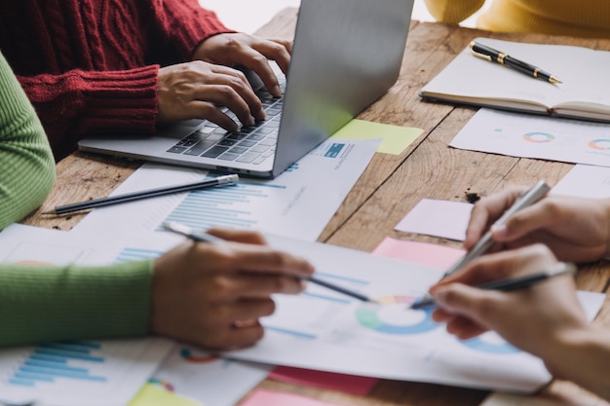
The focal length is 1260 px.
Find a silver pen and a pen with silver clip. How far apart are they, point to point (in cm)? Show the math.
Silver pen: pixel (507, 214), depth ≈ 96.8 cm
Pen with silver clip: pixel (213, 240), depth ≈ 92.0 cm
Offset in the image plane ≈ 22.2 cm
Depth offset = 96.8 - 92.0 = 4.8 cm
Distance = √(offset in the image plane² + depth offset²) = √(22.2² + 4.8²) = 22.7 cm
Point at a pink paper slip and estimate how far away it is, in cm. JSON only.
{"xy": [324, 380], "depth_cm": 87.6}
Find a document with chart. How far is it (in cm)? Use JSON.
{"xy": [385, 329], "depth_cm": 91.1}
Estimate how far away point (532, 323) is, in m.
0.854
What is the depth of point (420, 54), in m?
1.440
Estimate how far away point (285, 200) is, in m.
1.092
